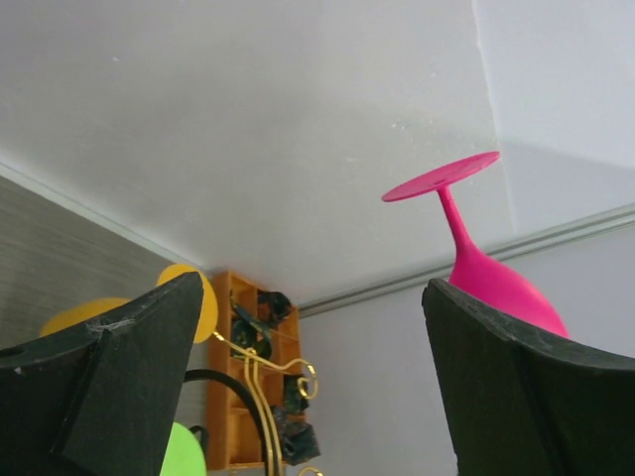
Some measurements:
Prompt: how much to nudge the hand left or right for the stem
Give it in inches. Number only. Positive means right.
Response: 3.7

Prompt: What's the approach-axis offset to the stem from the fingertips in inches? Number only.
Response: 2.9

